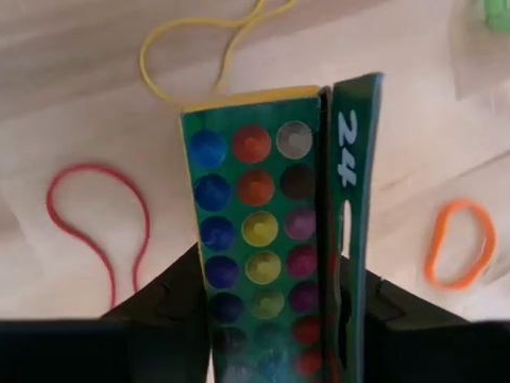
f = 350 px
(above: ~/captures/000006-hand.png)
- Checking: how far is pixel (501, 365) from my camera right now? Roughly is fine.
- 38 mm
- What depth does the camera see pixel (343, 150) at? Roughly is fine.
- 63 mm
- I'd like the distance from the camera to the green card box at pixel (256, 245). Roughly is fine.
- 75 mm
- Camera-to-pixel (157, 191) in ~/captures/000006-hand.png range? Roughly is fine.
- 158 mm
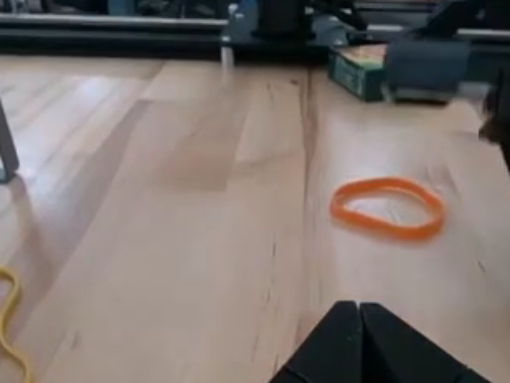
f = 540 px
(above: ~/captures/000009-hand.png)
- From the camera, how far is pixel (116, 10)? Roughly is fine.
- 2025 mm
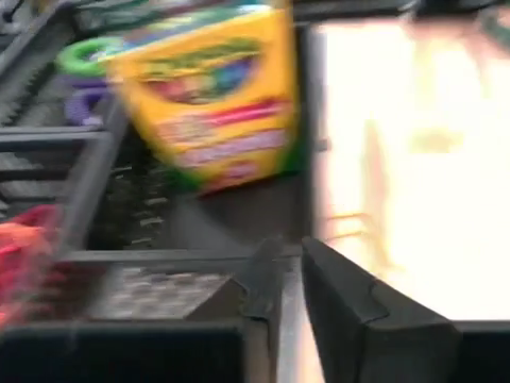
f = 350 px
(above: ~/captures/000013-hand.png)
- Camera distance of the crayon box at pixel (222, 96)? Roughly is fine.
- 162 mm
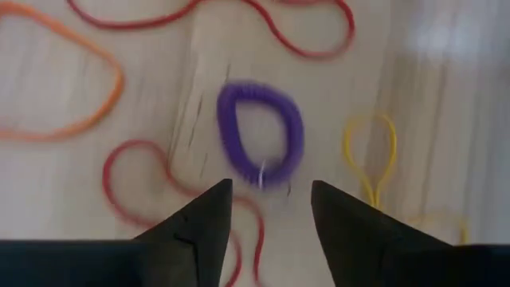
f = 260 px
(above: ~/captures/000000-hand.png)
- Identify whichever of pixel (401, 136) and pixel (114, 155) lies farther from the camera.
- Pixel (401, 136)
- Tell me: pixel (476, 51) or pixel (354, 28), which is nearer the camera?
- Pixel (354, 28)
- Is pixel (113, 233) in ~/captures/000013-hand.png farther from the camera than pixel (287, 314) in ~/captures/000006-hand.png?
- Yes
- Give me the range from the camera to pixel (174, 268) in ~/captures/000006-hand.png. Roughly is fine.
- 80 mm
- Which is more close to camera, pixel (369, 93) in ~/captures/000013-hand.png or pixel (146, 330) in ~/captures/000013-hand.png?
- Pixel (146, 330) in ~/captures/000013-hand.png
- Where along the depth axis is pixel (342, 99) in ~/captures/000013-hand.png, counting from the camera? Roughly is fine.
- 439 mm
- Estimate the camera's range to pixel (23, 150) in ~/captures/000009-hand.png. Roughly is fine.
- 372 mm
